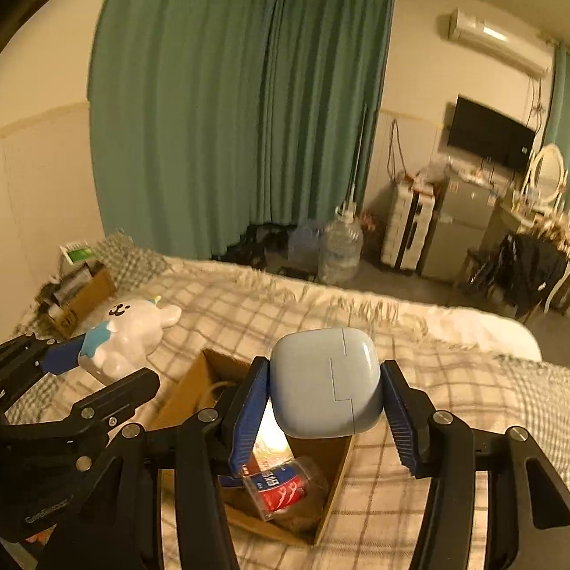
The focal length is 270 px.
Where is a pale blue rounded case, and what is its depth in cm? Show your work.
Location: (323, 381)
Edge pixels: (268, 388), (380, 378)
Size in pixels = √((380 - 268)² + (388 - 378)²) = 112 px
Real size ≈ 4.6 cm
Depth = focal length × real size / size in pixels = 270 × 4.6 / 112 = 11.1 cm
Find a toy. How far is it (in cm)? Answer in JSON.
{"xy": [128, 333], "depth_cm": 11.5}
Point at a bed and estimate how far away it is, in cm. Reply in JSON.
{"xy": [457, 394], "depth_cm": 35.8}
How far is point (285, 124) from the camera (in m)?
1.886
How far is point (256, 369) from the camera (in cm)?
10.5
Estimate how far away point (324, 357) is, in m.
0.108
